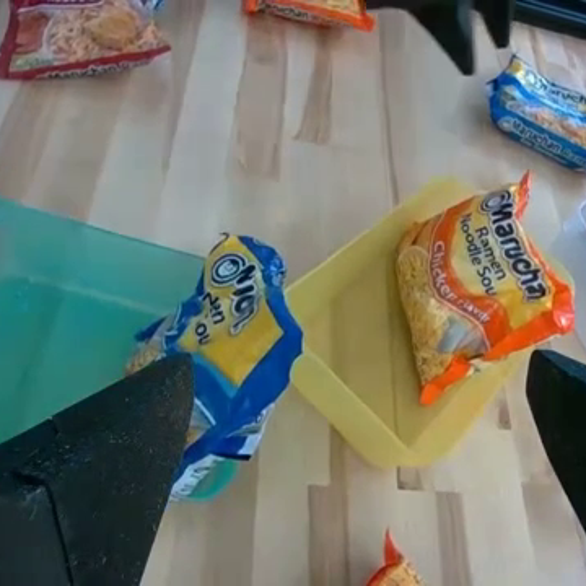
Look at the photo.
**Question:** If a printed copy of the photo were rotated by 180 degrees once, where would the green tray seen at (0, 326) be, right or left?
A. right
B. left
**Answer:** A. right

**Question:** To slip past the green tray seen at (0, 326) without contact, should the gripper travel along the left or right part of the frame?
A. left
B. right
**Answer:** B. right

